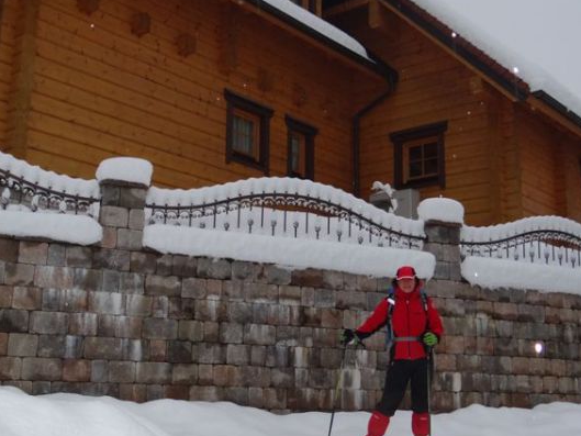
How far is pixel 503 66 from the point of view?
13.7 m

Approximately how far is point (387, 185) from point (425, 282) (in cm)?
597

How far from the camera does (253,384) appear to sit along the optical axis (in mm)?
8145

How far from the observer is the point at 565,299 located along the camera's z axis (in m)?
10.4

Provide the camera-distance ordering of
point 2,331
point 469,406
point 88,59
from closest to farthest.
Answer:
point 2,331 → point 469,406 → point 88,59

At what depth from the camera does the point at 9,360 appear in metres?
7.02

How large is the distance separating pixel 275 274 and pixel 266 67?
6697mm

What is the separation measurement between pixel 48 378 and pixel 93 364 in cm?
45

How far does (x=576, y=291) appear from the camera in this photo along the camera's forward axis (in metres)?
10.5

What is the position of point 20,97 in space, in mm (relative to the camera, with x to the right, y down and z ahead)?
(-3745, -1675, 10302)

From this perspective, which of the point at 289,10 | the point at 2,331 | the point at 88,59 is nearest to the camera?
the point at 2,331

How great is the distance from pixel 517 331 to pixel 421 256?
177 centimetres

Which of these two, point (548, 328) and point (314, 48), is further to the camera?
point (314, 48)

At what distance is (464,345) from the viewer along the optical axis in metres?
9.36

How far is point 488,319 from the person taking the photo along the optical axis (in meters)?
9.65

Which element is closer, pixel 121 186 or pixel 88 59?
pixel 121 186

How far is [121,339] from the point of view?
7.56 m

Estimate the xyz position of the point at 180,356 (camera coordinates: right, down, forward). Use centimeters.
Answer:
(-115, 145, 784)

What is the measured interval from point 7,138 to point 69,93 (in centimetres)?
110

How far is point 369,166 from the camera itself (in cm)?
1616

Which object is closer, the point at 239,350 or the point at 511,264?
the point at 239,350

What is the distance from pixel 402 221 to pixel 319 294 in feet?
5.09

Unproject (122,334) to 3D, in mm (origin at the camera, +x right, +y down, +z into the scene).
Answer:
(-1706, 1182, 7575)
